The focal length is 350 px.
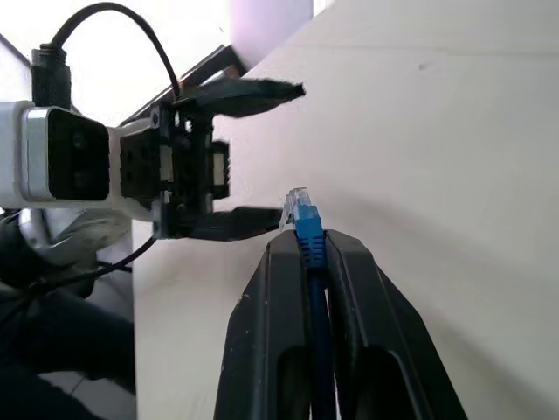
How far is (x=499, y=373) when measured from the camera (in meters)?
0.135

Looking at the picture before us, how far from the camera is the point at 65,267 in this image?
30.0cm

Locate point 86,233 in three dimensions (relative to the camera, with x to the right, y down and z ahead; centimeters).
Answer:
(-15.1, 1.9, 27.3)

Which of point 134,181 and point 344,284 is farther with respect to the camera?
point 134,181

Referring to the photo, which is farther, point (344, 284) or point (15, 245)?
point (15, 245)

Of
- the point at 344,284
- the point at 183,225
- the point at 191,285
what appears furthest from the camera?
the point at 191,285

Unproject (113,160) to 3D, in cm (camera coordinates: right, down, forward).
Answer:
(-9.3, -2.8, 19.7)

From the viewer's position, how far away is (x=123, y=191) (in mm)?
207

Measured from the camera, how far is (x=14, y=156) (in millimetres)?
143

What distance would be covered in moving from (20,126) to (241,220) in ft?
0.346

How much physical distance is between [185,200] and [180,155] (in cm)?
2.7

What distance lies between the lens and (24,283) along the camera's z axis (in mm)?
325

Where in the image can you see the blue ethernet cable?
(307,229)

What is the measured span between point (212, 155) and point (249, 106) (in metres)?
0.044

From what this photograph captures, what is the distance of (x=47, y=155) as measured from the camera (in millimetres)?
144

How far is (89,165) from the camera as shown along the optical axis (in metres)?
0.168

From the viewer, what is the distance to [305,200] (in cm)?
10.9

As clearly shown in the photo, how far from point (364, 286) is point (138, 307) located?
0.954 ft
